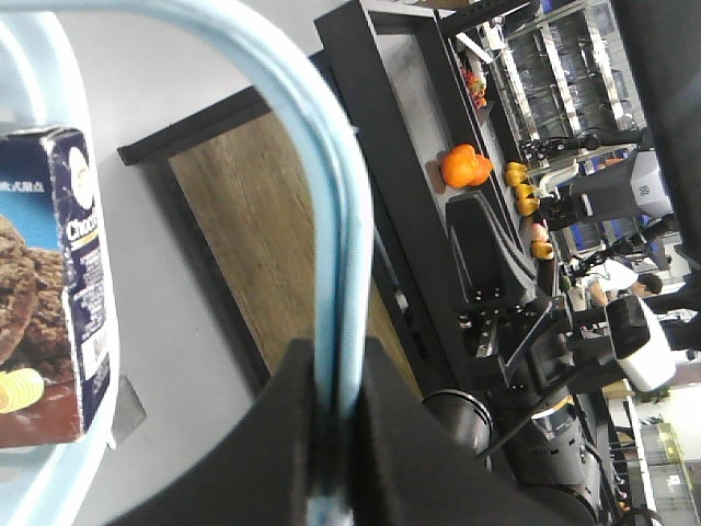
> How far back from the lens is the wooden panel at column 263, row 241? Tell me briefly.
That's 1.333 metres.
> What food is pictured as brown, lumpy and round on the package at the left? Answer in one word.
Cookies
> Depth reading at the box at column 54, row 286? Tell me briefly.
0.204 metres, roughly.
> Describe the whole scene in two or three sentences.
A tilted view shows a blue and dark snack package at the left, surrounded by a pale blue curved rim, next to a plain light grey surface. A brown wood-grained panel with black edges sits near the middle. Black robot arm parts, orange and yellow objects and a busy room are visible on the right.
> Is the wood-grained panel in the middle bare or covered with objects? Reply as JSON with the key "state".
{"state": "bare"}
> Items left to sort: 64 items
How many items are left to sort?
64 items
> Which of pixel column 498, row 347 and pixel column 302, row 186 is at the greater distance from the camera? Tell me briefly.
Pixel column 302, row 186 is farther.
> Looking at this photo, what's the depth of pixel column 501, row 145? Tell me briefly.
Looks like 2.526 metres.
